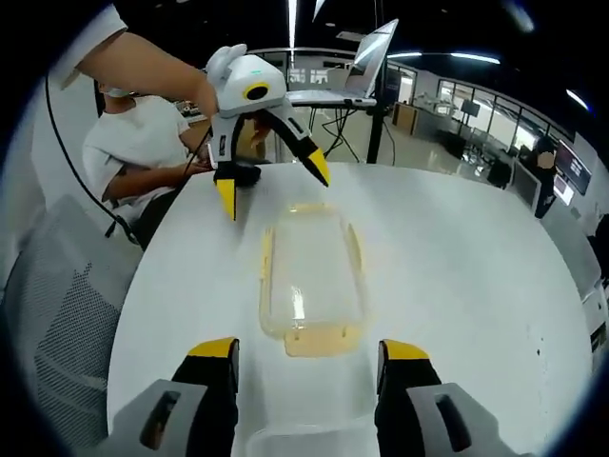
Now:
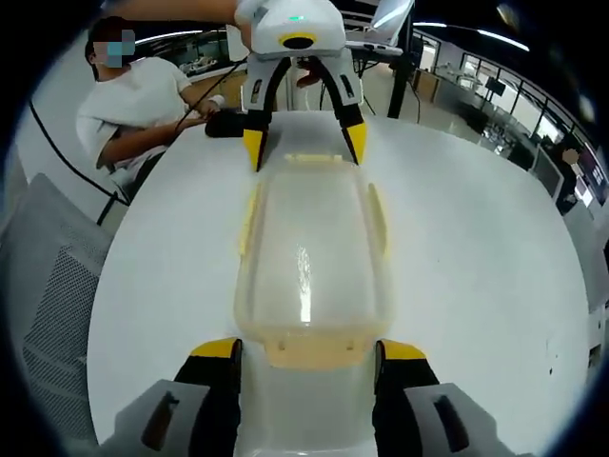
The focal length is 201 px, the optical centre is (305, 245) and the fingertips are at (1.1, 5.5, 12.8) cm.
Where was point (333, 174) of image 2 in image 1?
[321, 217]
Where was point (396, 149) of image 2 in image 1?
[371, 190]
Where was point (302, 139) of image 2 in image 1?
[292, 188]
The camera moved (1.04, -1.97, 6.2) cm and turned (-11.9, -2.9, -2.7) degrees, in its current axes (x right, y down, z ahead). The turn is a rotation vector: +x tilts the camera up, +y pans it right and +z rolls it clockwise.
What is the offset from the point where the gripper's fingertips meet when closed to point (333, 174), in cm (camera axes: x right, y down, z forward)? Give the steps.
Match in image 1: (321, 217)
Lens distortion: small
Without the rotation = (321, 217) rotated by (11.9, 2.9, 2.7) degrees = (335, 173)
Disparity in x = 335 - 333 = 2 px, too small to triangulate
Depth ≈ 20.9 cm
Right of the camera ≈ 3.1 cm
Down from the camera ≈ -7.7 cm
Offset = (right, down, depth) - fingertips = (3.1, -7.7, 20.9) - (1.1, 5.5, 12.8) = (2.0, -13.2, 8.1) cm
Between the fingers? no
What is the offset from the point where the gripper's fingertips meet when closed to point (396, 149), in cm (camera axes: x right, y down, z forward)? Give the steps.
Match in image 1: (371, 190)
Lens distortion: too large to triangulate
Depth ≈ 24.9 cm
Right of the camera ≈ 13.4 cm
Down from the camera ≈ -14.2 cm
Offset = (right, down, depth) - fingertips = (13.4, -14.2, 24.9) - (1.1, 5.5, 12.8) = (12.3, -19.7, 12.1) cm
Between the fingers? no
